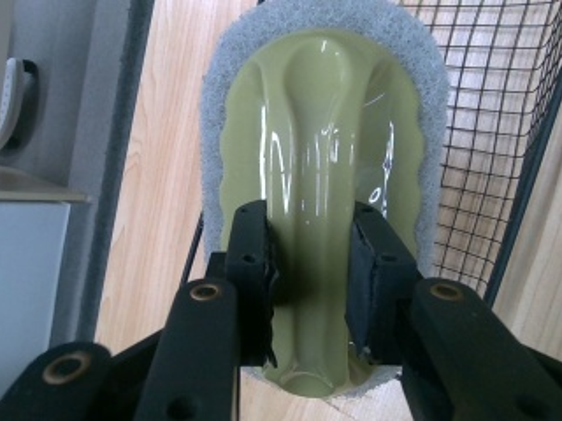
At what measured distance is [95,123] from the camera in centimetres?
138.0

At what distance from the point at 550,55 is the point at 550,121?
0.107 meters

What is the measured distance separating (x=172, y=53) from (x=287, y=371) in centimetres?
35.8

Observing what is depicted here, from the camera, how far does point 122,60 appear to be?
4.308ft

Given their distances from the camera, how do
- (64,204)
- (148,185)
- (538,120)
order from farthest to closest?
(64,204)
(148,185)
(538,120)

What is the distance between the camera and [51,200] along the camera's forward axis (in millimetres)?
1272

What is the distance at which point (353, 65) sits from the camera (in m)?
0.089

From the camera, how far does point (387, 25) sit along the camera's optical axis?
0.105m

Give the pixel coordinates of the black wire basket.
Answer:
(497, 132)

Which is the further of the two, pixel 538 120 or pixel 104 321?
pixel 104 321

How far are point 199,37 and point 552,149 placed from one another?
30.0cm

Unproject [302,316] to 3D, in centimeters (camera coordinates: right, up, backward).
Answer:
(0.5, -2.7, -9.7)

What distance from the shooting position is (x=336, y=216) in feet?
0.304

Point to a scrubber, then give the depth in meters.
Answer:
(324, 167), 0.091 meters

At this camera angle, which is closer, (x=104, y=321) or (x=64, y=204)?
(x=104, y=321)

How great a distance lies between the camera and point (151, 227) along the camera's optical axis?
1.290 ft

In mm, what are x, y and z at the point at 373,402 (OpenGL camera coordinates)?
(68, -142, -283)

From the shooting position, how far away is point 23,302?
1.254m

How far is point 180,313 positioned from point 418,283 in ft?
0.153
